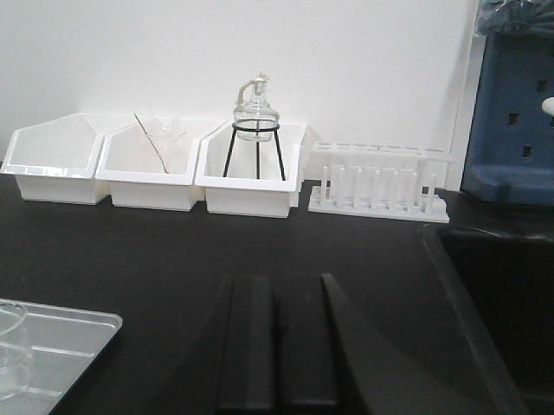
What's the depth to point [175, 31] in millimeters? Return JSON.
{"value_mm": 797}

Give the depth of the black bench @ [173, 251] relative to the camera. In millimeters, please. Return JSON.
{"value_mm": 554}

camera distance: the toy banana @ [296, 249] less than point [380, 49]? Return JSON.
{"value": null}

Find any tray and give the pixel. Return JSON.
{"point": [73, 332]}

